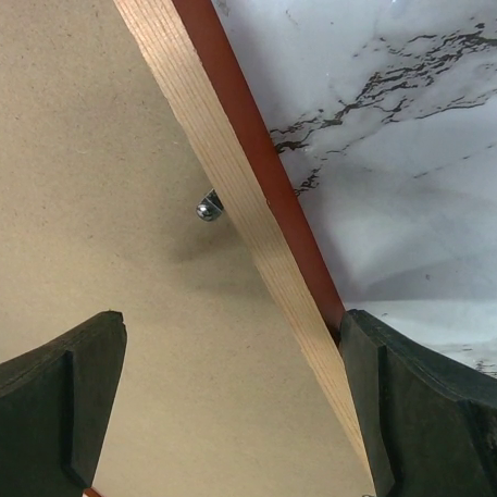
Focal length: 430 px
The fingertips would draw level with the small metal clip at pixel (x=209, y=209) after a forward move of 26 mm.
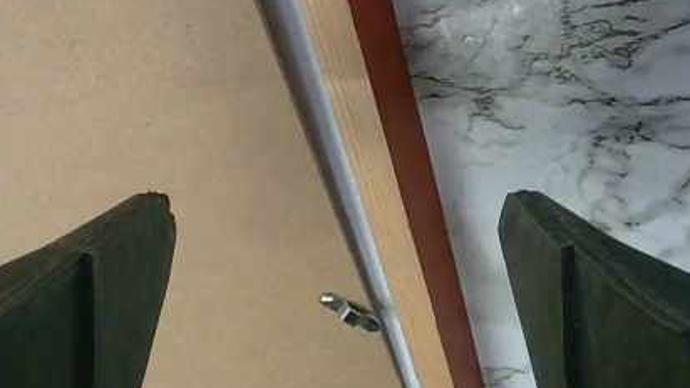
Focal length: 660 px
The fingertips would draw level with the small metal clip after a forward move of 18 mm.
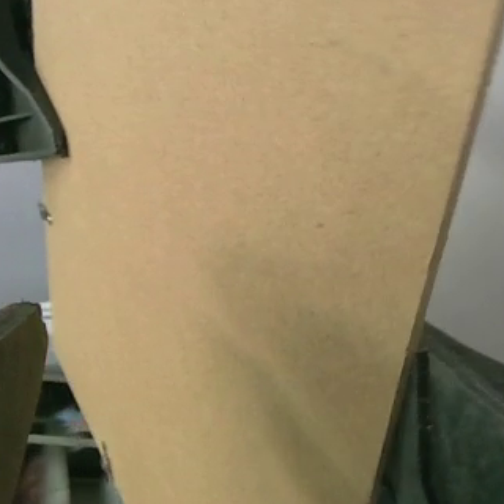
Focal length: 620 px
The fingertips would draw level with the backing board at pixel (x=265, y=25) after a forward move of 51 mm.
